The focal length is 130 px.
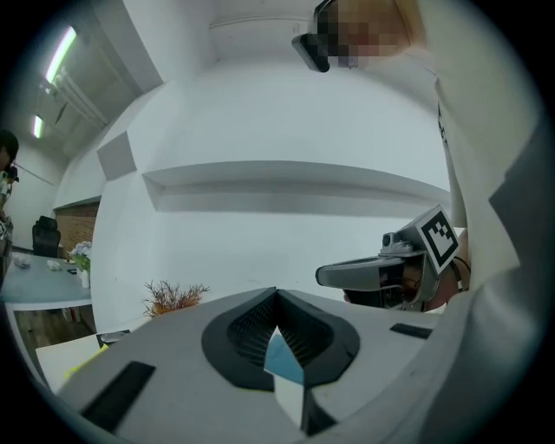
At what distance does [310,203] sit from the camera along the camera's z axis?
0.569m

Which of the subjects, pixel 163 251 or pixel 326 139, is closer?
pixel 326 139

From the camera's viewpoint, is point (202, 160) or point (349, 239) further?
point (349, 239)

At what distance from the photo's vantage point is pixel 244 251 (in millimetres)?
523

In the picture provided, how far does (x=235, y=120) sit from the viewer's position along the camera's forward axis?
46.7cm

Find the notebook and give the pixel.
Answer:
[284,355]

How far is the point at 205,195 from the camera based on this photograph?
572 millimetres

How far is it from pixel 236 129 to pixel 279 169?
0.821 ft

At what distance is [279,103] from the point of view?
1.543ft

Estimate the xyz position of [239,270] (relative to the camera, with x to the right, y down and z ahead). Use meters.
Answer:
(-0.156, 0.195, 0.507)

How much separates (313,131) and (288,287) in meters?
0.629

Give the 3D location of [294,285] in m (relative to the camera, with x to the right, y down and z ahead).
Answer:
(0.067, 0.255, 0.496)

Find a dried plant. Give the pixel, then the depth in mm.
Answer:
(176, 298), 361 mm

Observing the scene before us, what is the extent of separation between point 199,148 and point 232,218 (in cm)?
32.7

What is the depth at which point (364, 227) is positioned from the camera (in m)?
0.550

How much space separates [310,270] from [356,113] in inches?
29.94

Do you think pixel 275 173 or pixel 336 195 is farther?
pixel 336 195

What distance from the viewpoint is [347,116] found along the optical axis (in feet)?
1.480

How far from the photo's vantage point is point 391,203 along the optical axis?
1.903 ft
